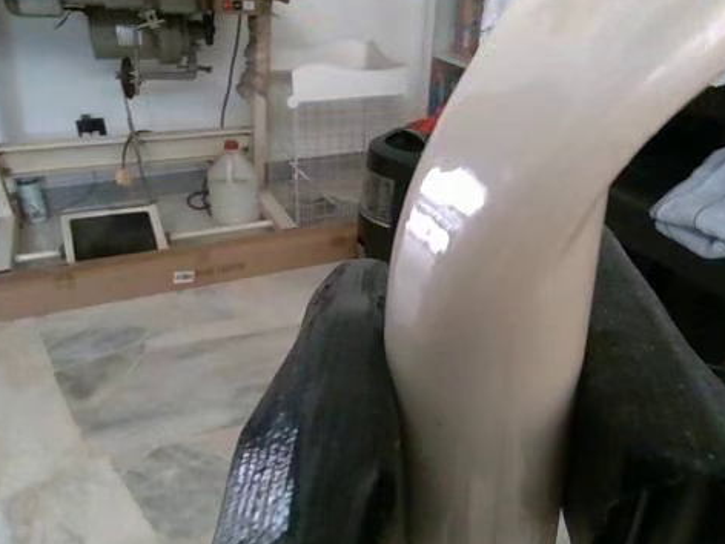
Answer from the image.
Q: Depth reading at point (447, 338) (centimeters)? Leave out the unit.
A: 6.0
Q: For point (211, 463) and point (13, 202), which is farther from the camera?
A: point (13, 202)
Q: How far do you reckon point (652, 36) is from point (94, 360) (centimeters)? Leave out the unit.
A: 139.9
Q: What's the z-distance of point (652, 36) from the camera (centimeters)? Leave out the unit.
A: 7.0
Q: Camera-to-point (3, 391) range (centimeters)? Leave out the unit.
A: 123.3
Q: Okay, point (94, 360) versus point (46, 438): which one's closer to the camera?
A: point (46, 438)
